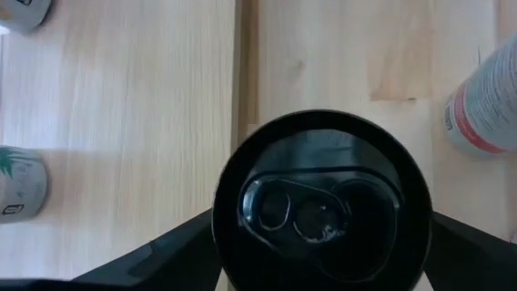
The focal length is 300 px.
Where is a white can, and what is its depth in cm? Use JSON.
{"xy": [23, 171], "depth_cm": 20.2}
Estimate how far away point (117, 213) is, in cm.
20.8
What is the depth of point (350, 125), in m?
0.075
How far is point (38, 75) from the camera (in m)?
0.231
